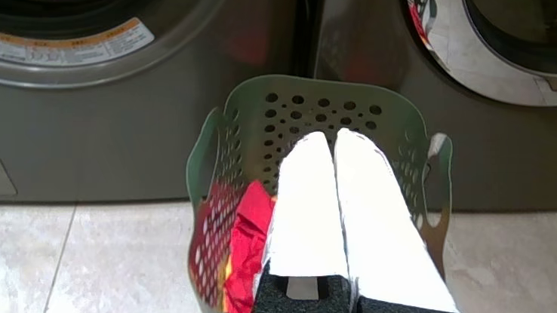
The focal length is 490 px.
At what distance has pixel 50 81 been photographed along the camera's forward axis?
2.336 feet

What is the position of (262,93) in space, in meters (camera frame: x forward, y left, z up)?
(0.742, 0.025, 0.096)

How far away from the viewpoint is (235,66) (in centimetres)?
73.6

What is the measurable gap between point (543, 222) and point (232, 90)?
0.692 metres

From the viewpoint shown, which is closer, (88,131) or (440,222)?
(440,222)

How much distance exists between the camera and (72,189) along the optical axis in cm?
88.8

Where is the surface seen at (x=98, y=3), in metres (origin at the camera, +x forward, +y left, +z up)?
(0.713, 0.260, 0.221)

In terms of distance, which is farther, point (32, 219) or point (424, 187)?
point (32, 219)

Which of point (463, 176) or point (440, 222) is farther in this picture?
point (463, 176)

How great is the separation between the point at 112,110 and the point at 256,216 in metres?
0.279

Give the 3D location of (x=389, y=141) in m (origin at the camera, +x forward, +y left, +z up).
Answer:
(0.763, -0.175, 0.024)

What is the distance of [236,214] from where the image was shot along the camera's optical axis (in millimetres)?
807

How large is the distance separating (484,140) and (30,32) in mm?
722

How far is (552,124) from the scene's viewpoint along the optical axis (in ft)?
2.601

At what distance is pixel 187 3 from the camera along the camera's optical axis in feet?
2.207

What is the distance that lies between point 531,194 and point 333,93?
0.486 metres

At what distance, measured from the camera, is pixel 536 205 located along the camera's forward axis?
3.166ft

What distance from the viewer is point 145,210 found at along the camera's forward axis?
935mm

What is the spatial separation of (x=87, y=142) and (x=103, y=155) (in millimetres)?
38

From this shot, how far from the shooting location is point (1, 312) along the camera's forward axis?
78.4 centimetres

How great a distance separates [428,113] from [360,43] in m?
0.176
